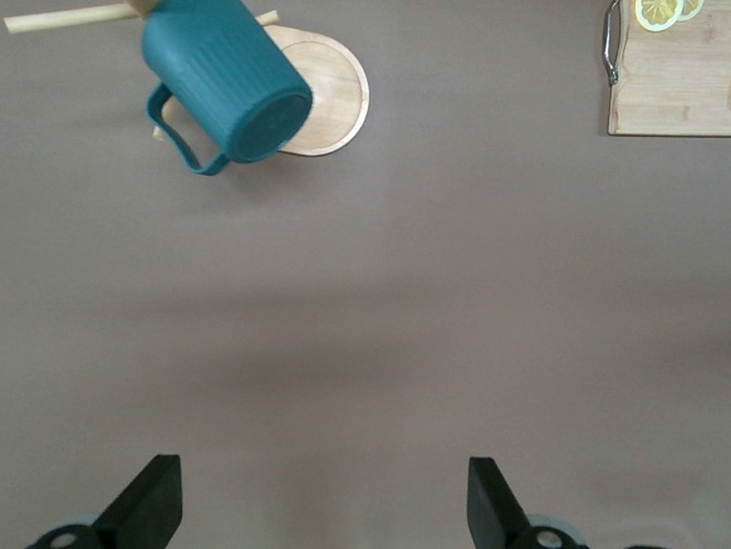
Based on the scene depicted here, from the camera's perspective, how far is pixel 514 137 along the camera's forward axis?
0.619 meters

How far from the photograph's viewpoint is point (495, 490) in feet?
0.413

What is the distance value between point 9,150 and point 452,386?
24.04 inches

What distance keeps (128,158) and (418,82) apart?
0.354 metres

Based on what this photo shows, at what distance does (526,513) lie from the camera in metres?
0.722

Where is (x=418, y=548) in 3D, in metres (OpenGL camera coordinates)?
(0.079, -0.403, -0.707)

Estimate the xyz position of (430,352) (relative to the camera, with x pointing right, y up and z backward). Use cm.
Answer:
(8.7, -10.5, -65.4)

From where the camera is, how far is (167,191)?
57.1 centimetres

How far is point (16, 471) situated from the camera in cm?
60.3

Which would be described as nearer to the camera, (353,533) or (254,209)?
(254,209)

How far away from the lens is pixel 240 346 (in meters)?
0.616

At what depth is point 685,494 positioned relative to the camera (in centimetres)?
75.8

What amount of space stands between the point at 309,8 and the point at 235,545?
0.701 m

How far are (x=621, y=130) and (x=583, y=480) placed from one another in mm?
504

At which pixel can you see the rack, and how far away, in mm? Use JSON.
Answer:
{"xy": [323, 88], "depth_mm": 569}

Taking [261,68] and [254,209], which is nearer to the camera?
[261,68]

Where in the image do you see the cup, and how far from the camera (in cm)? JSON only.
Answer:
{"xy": [226, 70], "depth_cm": 30.8}

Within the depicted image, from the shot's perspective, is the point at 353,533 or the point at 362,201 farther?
the point at 353,533

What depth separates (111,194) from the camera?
0.562 m
